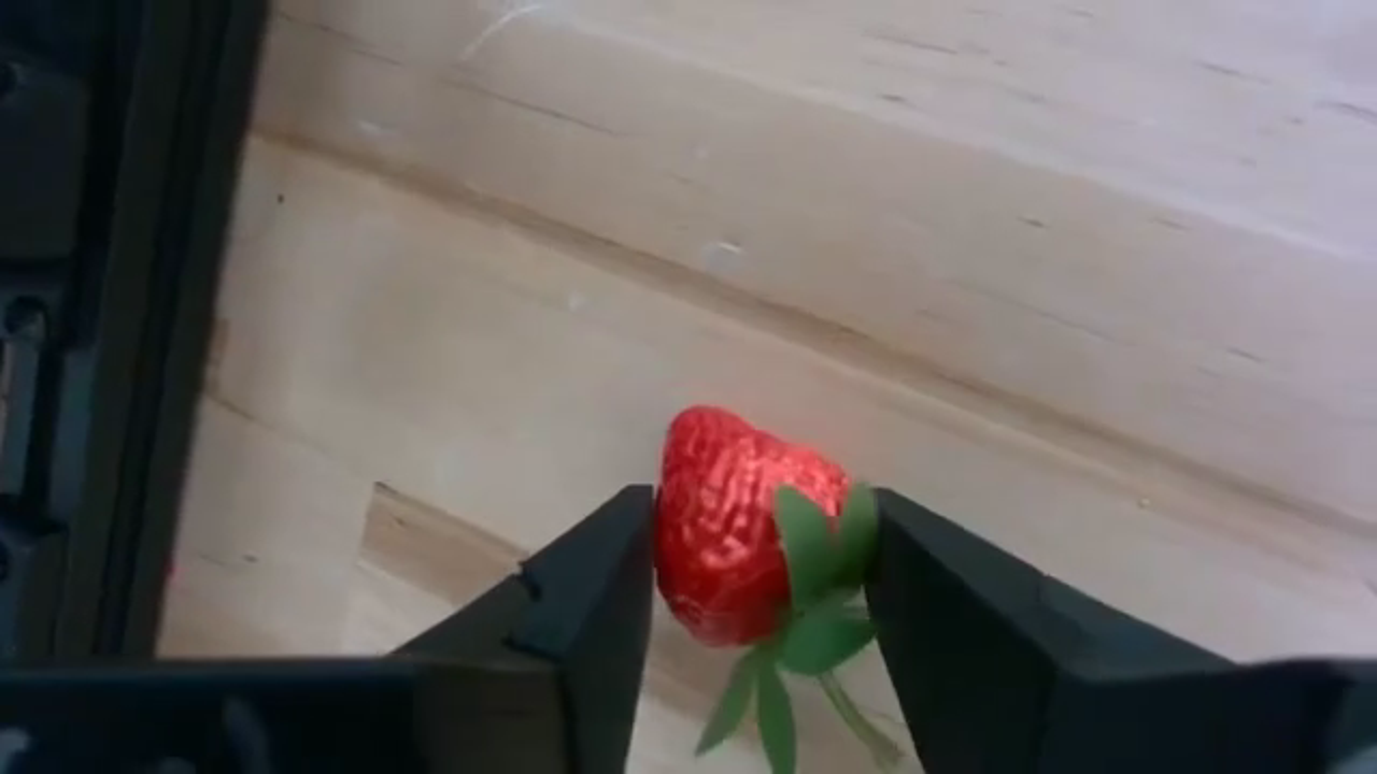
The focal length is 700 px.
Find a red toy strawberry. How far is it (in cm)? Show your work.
Pixel: (762, 512)
Endpoints: (665, 598), (858, 580)
Size in the image = sqrt((858 - 665)^2 + (598 - 580)^2) = 194 px
Real size: about 2.8 cm
Depth = focal length * real size / size in the image = 700 * 2.8 / 194 = 10.1 cm
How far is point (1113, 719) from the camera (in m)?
0.051
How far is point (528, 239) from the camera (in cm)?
12.0
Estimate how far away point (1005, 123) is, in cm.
9.8
